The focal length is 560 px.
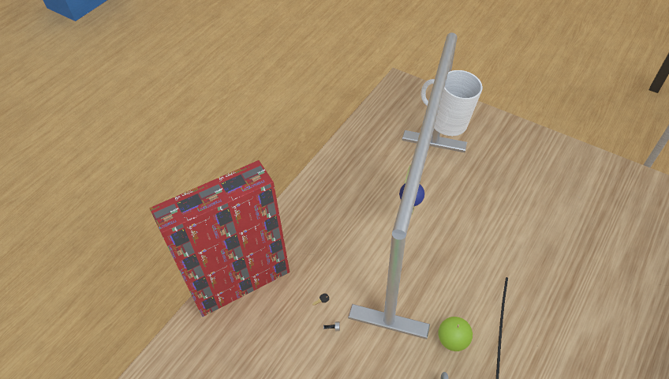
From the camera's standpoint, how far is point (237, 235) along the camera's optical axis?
996 millimetres

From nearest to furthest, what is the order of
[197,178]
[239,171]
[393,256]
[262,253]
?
1. [393,256]
2. [239,171]
3. [262,253]
4. [197,178]

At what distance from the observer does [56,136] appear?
98.66 inches

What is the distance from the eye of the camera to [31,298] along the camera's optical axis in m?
2.008

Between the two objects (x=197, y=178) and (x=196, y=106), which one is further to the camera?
(x=196, y=106)

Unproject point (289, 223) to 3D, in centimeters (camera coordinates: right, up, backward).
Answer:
(-10.1, -7.6, -126.5)

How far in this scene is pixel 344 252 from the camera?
3.980 ft

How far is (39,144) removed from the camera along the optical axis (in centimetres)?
247.9

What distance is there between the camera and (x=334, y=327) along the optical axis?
43.09 inches

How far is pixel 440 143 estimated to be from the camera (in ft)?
4.548

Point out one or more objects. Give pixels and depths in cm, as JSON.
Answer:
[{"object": "box", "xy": [226, 236], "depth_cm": 97.9}, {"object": "mug", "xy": [454, 106], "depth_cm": 113.7}]

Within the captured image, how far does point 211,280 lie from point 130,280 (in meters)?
1.130

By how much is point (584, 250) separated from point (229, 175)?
30.58 inches

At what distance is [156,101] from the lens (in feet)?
8.637

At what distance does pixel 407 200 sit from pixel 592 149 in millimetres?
729

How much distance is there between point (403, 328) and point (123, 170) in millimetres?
1690

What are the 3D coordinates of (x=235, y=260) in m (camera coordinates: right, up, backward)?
(-0.187, -0.135, -1.048)

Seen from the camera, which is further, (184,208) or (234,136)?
(234,136)
